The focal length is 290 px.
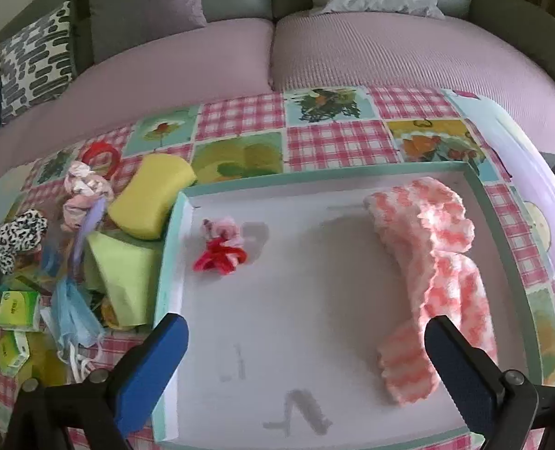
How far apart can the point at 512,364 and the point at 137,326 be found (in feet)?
1.074

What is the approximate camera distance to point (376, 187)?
0.265 metres

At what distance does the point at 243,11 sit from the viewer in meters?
0.728

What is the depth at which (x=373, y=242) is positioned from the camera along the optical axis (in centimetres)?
23.7

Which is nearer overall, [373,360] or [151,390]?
[151,390]

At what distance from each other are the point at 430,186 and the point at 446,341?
157 mm

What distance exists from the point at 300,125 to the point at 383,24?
1.549 feet

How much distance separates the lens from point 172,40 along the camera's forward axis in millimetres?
644

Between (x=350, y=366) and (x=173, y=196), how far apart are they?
23.3 cm

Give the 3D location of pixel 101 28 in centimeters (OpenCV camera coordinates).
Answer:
(-57.3, -61.6, 60.9)

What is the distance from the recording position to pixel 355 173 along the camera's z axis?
0.255 meters

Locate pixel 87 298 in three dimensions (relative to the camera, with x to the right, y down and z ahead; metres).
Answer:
(-0.210, 0.077, 0.254)

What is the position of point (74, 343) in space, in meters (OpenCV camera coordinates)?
(-0.202, 0.112, 0.208)

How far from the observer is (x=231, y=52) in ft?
1.781

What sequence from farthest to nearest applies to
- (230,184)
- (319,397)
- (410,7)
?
(410,7), (230,184), (319,397)

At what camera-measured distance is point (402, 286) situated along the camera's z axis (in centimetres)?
21.1

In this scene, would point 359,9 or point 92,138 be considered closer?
point 92,138

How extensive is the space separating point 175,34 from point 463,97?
774 mm

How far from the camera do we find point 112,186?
13.42 inches

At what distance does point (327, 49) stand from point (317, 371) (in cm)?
54.2

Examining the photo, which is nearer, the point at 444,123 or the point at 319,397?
the point at 319,397

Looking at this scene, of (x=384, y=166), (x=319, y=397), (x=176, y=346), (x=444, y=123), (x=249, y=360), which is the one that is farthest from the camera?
(x=444, y=123)

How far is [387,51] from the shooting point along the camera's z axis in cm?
45.2
